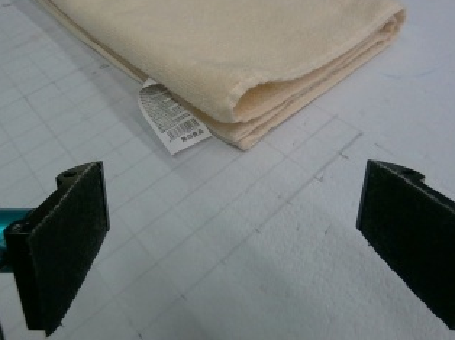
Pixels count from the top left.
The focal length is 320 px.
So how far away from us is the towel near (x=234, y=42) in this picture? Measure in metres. 0.22
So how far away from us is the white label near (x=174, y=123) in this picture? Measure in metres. 0.20
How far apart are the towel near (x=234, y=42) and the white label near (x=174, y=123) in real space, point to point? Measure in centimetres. 7
